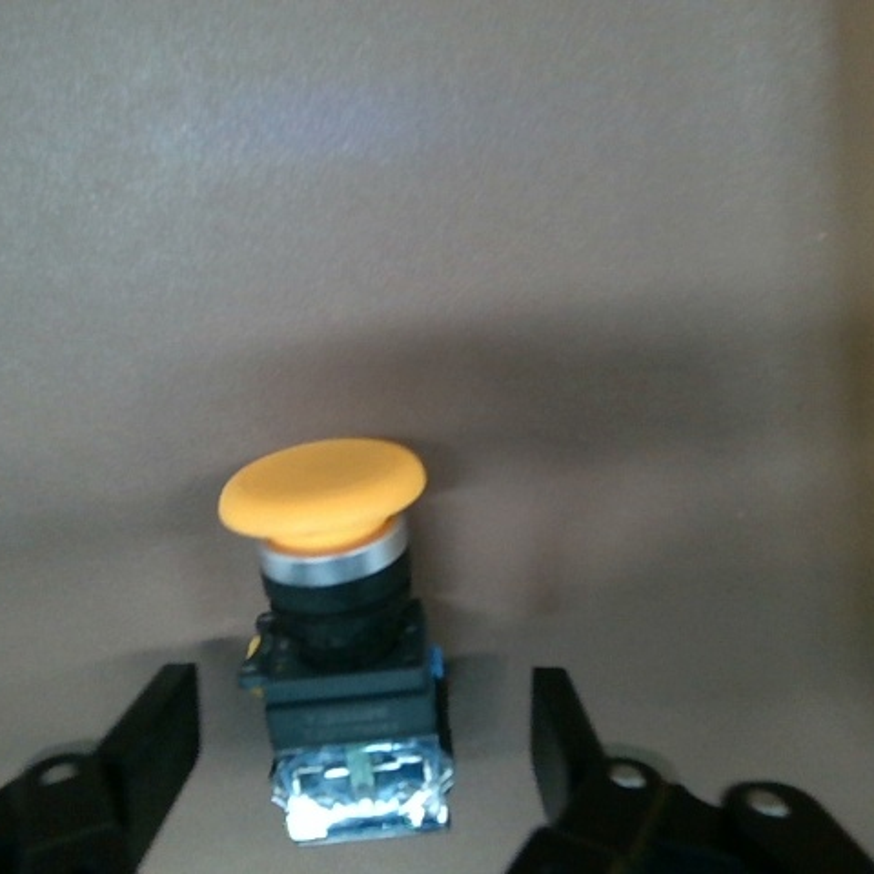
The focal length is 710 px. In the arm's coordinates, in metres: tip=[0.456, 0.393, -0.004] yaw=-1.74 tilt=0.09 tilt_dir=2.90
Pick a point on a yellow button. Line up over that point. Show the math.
Yellow button: pixel (326, 496)
Going straight down, the gripper lands at: (371, 696)
Gap right in the picture ≈ -0.006 m
Gap up in the picture ≈ 0.055 m
Picture right, in the arm's axes = (cos(yaw), sin(yaw)) = (cos(-1.74), sin(-1.74)) = (-0.168, -0.986)
Picture up, in the arm's axes = (-sin(yaw), cos(yaw)) = (0.986, -0.168)
Move = gap right · picture right + gap up · picture up = -0.006 · (-0.168, -0.986) + 0.055 · (0.986, -0.168) = (0.055, -0.003) m
Goal = tip + move = (0.456, 0.393) + (0.055, -0.003) = (0.511, 0.390) m
Length of the move = √(0.055² + (-0.003)²) = 0.055 m
Lined up before moving (within 0.02 m)? 0.055 ≥ 0.02, so no
